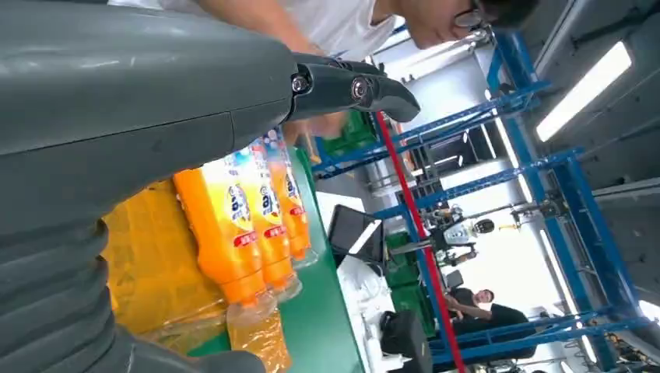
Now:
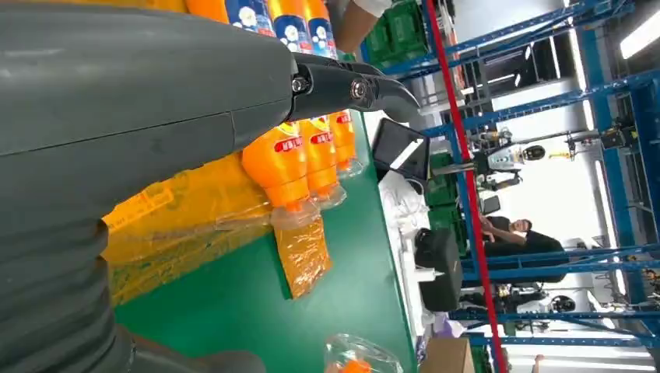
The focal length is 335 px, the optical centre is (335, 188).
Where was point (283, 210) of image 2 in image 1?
[239, 306]
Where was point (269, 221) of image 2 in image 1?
[223, 319]
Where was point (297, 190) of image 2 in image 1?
[253, 284]
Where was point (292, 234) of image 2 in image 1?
[247, 331]
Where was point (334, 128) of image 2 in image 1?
[287, 220]
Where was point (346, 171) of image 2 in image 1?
[302, 261]
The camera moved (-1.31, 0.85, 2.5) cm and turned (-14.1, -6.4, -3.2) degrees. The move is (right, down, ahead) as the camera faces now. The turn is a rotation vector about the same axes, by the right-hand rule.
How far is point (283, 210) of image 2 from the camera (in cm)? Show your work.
In image 1: (239, 306)
Lens distortion: small
Corrected for the turn = (239, 306) rotated by (14.1, 6.4, 3.2) degrees = (279, 213)
Shift in x = 279 - 283 = -4 px, too small to triangulate
Estimated depth ~ 42.5 cm
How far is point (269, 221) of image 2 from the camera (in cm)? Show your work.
In image 1: (223, 319)
Lens distortion: small
Corrected for the turn = (223, 319) rotated by (14.1, 6.4, 3.2) degrees = (264, 223)
Shift in x = 264 - 269 = -5 px, too small to triangulate
Estimated depth ~ 44.5 cm
